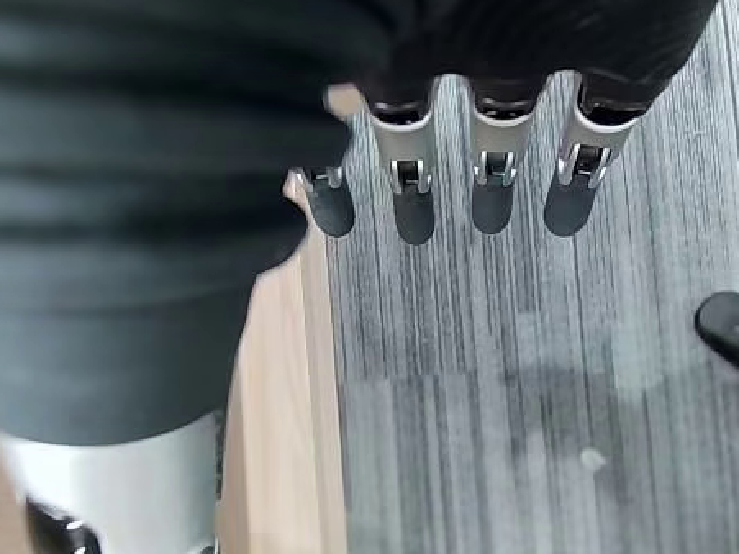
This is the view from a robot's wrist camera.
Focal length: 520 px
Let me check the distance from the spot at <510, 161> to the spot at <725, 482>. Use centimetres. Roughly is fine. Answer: 55 centimetres
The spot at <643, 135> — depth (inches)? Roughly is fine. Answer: 24 inches
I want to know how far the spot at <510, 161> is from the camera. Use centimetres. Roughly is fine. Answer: 17 centimetres
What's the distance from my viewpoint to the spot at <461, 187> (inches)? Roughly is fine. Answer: 27 inches
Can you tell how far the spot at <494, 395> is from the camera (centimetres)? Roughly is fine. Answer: 62 centimetres
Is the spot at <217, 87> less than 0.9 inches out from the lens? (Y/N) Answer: N
